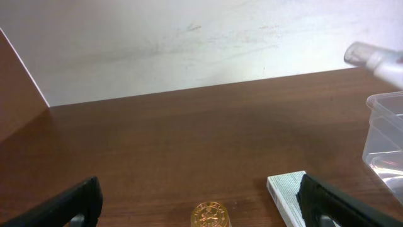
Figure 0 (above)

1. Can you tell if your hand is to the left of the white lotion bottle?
Yep
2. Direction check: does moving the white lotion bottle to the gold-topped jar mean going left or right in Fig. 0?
left
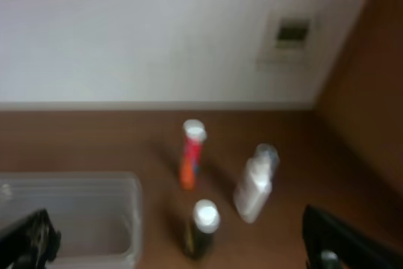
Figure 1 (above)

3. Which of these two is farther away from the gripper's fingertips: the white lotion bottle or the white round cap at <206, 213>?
white lotion bottle
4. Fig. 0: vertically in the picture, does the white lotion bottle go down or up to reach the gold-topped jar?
down
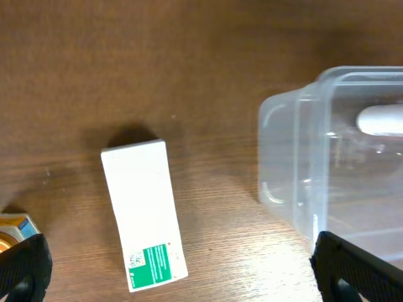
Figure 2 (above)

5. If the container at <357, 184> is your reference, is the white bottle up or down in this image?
up
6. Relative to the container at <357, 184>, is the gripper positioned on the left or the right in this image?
left
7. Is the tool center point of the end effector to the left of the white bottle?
Yep
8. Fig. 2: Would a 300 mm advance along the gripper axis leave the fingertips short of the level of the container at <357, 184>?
Nope
